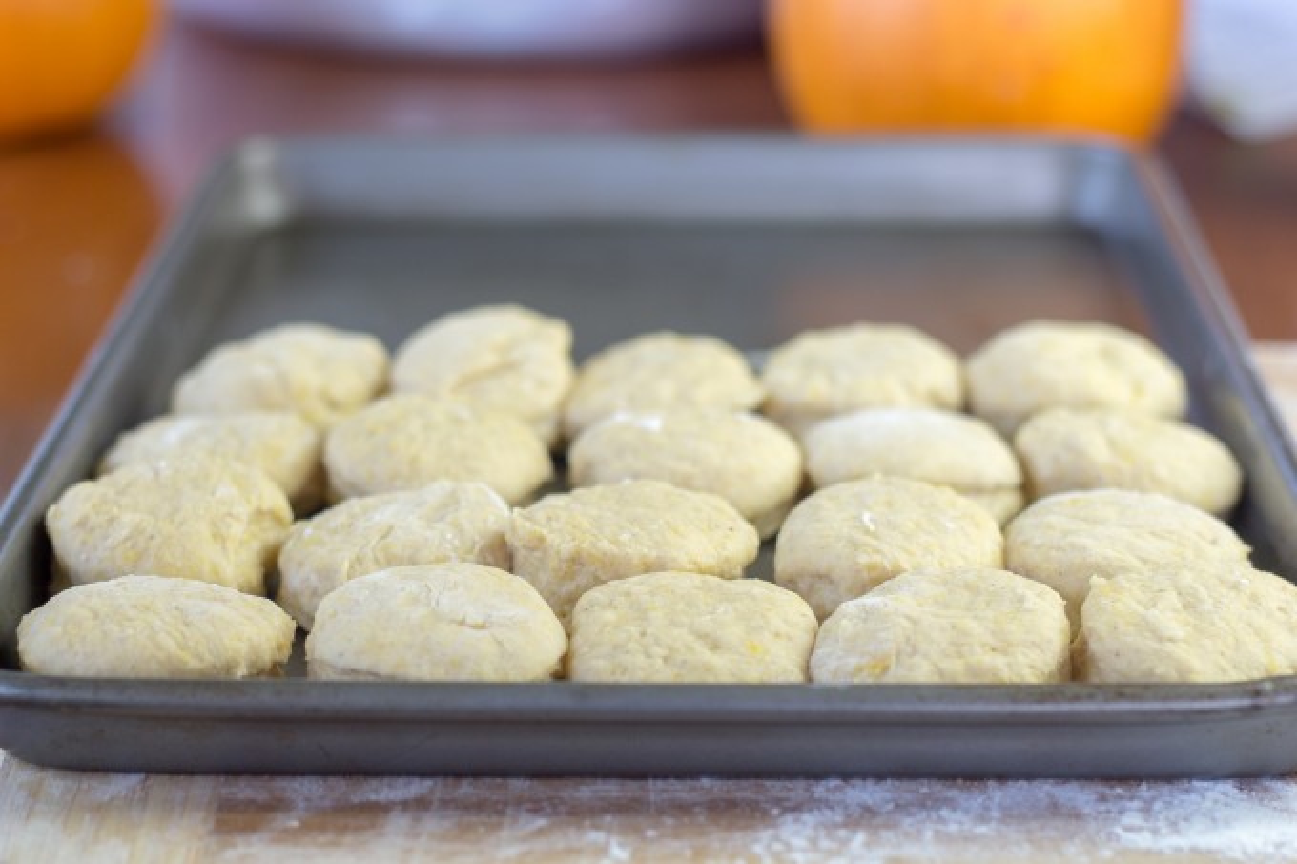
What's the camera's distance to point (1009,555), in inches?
26.6 inches from the camera.
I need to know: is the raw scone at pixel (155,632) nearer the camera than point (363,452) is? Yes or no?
yes
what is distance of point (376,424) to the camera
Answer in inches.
Around 28.6 inches.
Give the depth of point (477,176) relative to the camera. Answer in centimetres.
Looks like 92.0 centimetres.
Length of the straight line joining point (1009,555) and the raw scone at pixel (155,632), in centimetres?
It's about 22.3 centimetres.
